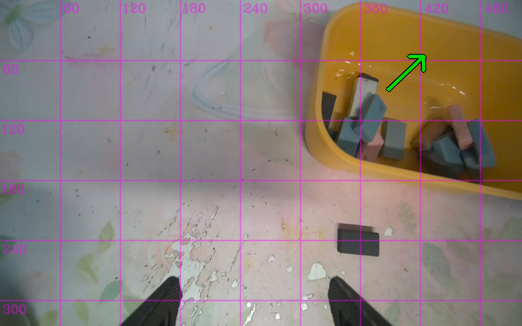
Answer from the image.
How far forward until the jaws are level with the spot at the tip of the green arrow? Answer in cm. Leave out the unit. 19.4
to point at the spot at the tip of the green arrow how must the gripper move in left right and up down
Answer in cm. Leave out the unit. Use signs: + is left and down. (-20.3, -10.4)
